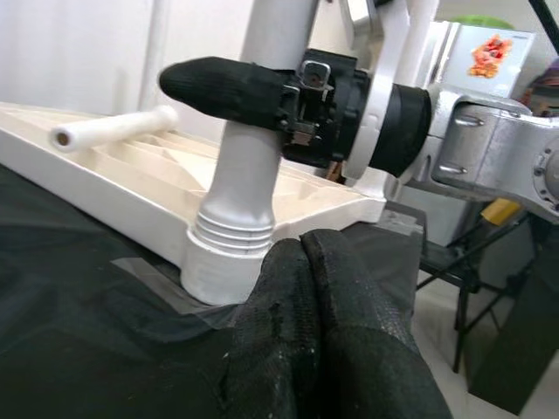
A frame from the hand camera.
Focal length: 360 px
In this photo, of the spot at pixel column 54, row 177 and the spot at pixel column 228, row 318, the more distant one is the spot at pixel column 54, row 177.
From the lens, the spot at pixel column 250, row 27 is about 195mm away.
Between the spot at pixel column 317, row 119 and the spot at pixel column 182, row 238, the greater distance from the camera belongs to the spot at pixel column 182, row 238.
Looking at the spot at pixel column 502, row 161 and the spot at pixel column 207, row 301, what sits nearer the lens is the spot at pixel column 502, row 161.
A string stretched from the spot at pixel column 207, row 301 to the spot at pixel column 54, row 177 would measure 203mm.
